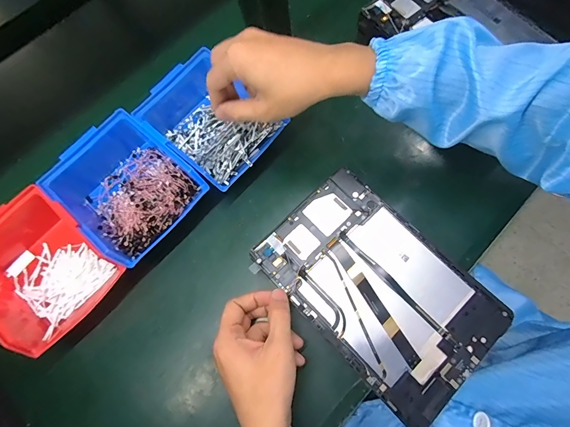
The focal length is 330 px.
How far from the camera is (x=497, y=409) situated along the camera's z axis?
0.956 ft

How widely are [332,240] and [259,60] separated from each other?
193 millimetres

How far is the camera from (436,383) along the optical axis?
30.7 cm

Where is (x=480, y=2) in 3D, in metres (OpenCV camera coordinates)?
(0.248, -0.266, 0.399)

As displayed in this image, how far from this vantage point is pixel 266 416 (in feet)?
0.904

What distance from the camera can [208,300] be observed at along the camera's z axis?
1.259 ft

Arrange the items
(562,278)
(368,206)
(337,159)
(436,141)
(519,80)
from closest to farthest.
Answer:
(519,80), (436,141), (368,206), (337,159), (562,278)

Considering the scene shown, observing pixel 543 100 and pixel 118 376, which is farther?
pixel 118 376

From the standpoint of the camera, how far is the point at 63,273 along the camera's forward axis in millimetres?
391

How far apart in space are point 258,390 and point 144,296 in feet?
0.596

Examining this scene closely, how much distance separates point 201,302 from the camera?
384 mm

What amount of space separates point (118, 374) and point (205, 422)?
107 mm

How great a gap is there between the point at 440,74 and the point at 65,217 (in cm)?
38.6

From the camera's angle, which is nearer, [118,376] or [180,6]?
[118,376]

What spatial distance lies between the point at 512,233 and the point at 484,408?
36.45 inches

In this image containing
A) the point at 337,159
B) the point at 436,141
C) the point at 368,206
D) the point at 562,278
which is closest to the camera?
the point at 436,141

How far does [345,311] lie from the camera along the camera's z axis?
1.109ft

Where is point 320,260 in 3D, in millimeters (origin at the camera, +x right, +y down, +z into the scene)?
(40, 52, 356)

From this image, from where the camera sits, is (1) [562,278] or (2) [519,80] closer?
(2) [519,80]

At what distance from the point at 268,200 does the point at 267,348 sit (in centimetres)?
18.2

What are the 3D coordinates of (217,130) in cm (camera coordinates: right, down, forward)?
(-8.3, -10.3, 42.2)

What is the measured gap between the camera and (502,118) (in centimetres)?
25.4

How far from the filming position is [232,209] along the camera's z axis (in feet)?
1.344
